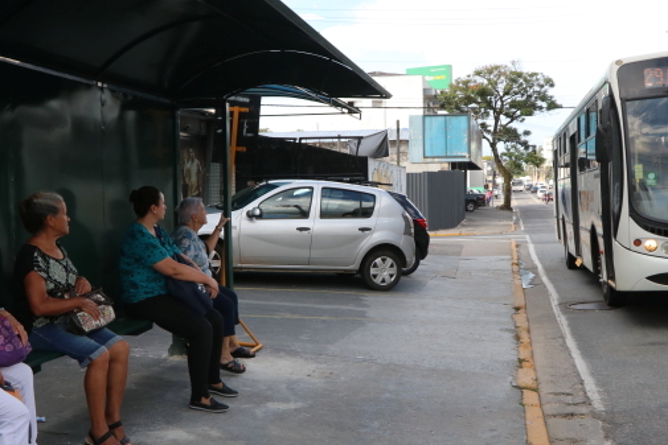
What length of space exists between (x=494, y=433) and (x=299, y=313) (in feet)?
17.0

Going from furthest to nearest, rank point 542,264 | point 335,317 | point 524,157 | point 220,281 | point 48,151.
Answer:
point 524,157 → point 542,264 → point 335,317 → point 220,281 → point 48,151

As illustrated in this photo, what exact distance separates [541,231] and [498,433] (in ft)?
95.6

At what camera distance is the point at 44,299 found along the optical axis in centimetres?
488

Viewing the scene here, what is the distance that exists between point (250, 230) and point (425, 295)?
2.75 meters

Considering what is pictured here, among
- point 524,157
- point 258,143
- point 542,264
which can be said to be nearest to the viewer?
point 542,264

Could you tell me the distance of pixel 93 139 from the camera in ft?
22.0

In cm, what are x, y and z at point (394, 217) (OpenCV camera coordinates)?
(91, -8, 1325)

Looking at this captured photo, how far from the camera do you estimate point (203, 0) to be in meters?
5.15

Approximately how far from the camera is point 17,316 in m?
5.04

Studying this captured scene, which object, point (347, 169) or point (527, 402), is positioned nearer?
point (527, 402)

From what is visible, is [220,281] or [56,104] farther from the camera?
[220,281]

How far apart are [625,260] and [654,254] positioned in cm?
31

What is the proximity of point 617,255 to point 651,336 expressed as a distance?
36.3 inches

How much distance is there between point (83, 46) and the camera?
6137mm

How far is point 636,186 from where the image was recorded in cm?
931

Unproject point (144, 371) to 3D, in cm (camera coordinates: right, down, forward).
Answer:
(-152, 120, 715)

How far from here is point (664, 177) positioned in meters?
9.27

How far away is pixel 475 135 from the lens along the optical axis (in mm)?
62807

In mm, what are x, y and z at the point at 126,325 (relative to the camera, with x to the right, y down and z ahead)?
(-1424, 708, 6119)

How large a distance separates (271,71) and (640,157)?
4.31 metres

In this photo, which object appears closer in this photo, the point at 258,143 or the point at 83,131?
the point at 83,131

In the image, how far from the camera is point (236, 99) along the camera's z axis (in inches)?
361
